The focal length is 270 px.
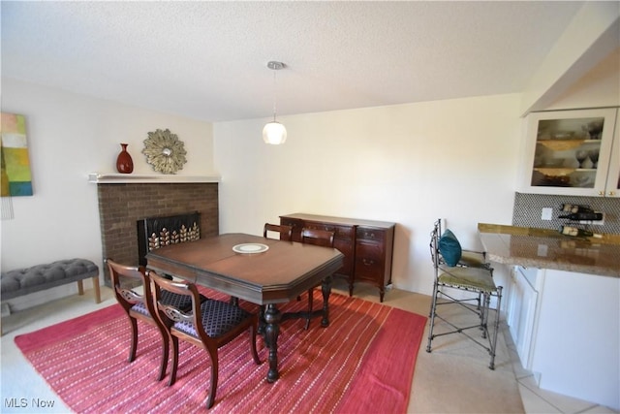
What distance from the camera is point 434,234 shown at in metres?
2.35

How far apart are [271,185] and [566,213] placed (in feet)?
11.6

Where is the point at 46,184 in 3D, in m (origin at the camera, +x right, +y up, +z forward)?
(-2.86, 0.24, 2.94)

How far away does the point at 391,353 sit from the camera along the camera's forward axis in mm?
2217

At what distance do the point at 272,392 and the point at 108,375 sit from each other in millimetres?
1174

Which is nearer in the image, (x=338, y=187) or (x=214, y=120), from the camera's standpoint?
(x=338, y=187)

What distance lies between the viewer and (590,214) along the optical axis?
2428 millimetres

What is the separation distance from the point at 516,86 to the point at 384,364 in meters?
2.78

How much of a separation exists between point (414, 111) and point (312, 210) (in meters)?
1.85

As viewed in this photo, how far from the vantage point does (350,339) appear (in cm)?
238

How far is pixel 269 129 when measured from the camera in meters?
2.32

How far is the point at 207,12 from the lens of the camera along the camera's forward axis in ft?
5.05

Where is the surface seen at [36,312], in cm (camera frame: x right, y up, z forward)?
(-277, -107, 274)

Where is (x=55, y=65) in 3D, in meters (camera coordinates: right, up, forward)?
(-2.20, 1.23, 2.35)

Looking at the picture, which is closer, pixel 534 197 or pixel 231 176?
pixel 534 197

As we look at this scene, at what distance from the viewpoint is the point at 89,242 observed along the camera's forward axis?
3.33m

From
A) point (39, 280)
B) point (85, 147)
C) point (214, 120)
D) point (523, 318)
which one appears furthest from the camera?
point (214, 120)

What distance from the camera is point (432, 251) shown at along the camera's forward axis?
8.43ft

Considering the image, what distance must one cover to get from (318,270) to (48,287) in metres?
2.67

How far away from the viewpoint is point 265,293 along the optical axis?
166 centimetres

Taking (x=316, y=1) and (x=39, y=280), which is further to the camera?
(x=39, y=280)

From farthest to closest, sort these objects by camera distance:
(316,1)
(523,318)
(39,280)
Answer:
(39,280) → (523,318) → (316,1)

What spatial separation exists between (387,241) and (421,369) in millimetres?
1320
